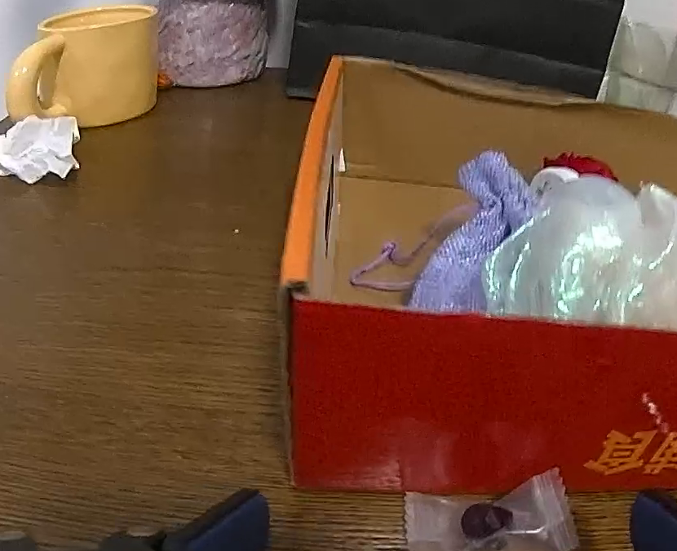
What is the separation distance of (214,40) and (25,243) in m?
0.274

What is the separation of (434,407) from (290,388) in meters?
0.037

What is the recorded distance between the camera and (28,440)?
0.599ft

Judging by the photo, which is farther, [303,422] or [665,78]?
[665,78]

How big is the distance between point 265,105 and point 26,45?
0.353m

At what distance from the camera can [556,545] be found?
0.486 ft

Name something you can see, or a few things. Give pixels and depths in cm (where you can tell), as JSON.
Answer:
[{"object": "crumpled tissue", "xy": [6, 149], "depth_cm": 34.6}, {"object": "table", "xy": [46, 329], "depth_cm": 23.1}, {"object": "red box", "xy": [535, 402], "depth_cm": 14.8}, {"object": "shiny plastic bag", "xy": [608, 264], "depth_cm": 15.0}, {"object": "yellow mug", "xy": [92, 63], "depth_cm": 39.1}, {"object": "small clear bag", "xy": [492, 521]}]

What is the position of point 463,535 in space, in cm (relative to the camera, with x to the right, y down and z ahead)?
(3.4, 7.3, 15.8)

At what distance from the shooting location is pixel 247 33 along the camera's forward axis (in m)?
0.500

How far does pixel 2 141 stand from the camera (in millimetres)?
348

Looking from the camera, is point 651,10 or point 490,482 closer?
point 490,482

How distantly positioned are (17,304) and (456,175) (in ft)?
0.822

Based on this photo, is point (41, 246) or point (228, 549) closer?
point (228, 549)

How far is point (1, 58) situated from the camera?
605 mm

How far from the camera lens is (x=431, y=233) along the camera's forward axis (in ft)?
1.031

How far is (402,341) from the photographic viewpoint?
137 millimetres

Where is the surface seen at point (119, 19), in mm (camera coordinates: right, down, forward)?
(-186, -211, 447)

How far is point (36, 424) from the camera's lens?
18.9 centimetres
